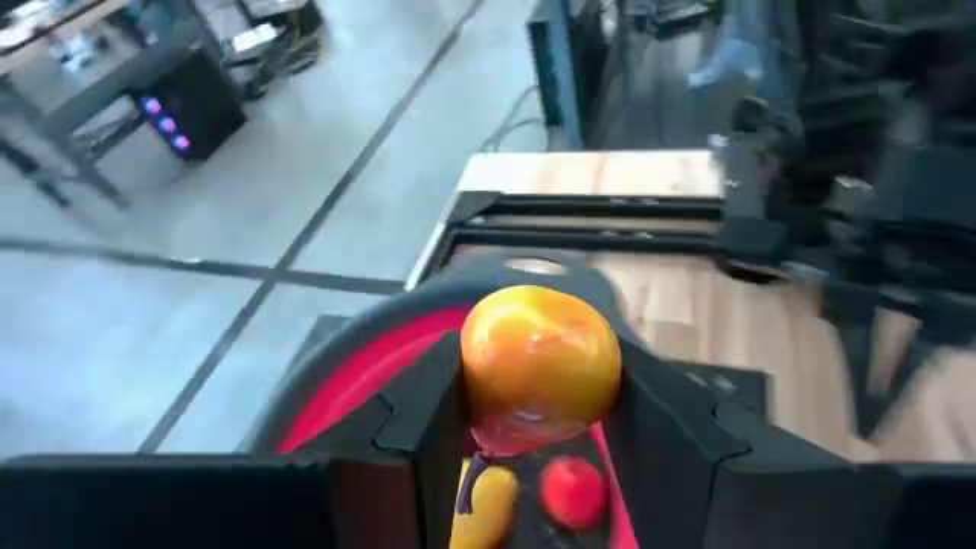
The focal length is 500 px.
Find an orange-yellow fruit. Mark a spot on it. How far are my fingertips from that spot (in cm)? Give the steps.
Where the fingertips would meet: pixel (537, 365), depth ≈ 11.0 cm
Orange-yellow fruit: pixel (540, 348), depth ≈ 8.6 cm
Ahead = object depth - fingertip depth = 8.6 - 11.0 = -2.4 cm
Right of the fingertips ≈ -0.2 cm
Down from the fingertips ≈ -0.7 cm
Distance = √(ahead² + right² + down²) = √((-2.4)² + (-0.2)² + (-0.7)²) = 2.5 cm
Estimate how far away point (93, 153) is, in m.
2.67
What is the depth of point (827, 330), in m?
0.43
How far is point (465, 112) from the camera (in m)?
2.52
